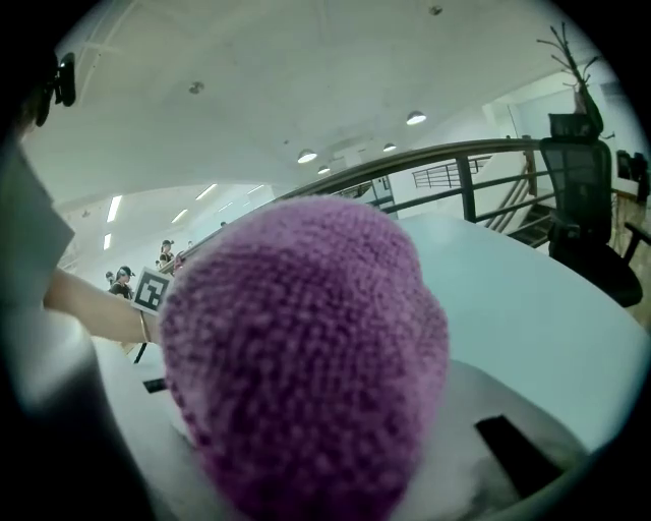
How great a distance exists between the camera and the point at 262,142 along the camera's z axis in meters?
3.379

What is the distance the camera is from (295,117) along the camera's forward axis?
9.663 ft

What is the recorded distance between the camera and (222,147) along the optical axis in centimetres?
261.0

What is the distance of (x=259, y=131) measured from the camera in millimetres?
2958

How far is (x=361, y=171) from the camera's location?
0.623 m

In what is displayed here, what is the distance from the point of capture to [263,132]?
3054 millimetres

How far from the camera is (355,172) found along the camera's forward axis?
0.629m

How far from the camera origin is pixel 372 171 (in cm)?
61.9

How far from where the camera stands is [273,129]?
3.085m
